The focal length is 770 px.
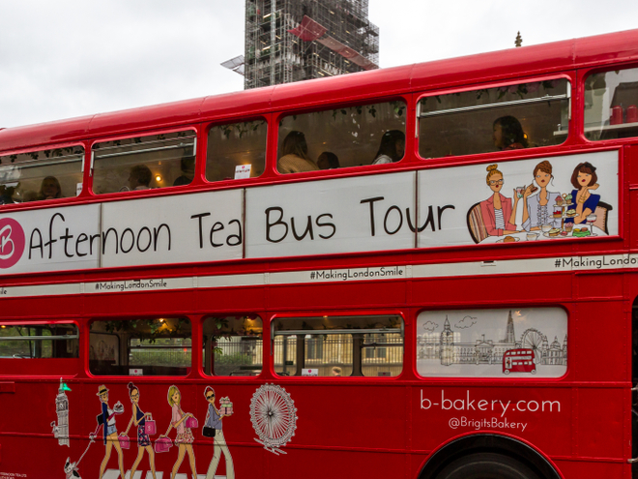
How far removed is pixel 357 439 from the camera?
6.61m

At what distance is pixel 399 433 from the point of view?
647 centimetres

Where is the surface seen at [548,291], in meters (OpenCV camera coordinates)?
(1.81, 0.41, 6.14)

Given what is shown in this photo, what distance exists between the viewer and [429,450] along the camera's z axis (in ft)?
20.8

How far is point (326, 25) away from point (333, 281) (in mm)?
73880

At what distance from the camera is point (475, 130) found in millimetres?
6503

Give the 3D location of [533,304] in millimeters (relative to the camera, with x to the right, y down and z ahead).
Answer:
(1702, 518, 6198)

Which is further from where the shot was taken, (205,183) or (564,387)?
(205,183)

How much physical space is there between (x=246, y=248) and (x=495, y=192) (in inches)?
91.3

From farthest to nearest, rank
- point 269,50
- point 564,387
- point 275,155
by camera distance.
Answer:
point 269,50 → point 275,155 → point 564,387

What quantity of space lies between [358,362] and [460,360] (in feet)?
2.95

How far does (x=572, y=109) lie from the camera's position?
622 centimetres

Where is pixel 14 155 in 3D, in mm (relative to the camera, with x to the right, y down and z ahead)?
(-3412, -942, 8439)

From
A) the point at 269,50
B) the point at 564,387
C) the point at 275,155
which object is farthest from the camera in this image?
the point at 269,50

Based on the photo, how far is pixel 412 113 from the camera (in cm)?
671

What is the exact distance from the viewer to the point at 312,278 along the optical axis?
6882mm

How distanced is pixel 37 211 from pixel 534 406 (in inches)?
212

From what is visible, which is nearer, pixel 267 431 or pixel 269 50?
pixel 267 431

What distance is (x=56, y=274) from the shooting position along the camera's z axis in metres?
7.97

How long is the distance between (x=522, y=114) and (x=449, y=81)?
2.24 feet

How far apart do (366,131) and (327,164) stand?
18.6 inches

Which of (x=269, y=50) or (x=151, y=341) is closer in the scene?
(x=151, y=341)

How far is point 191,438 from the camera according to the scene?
727 centimetres
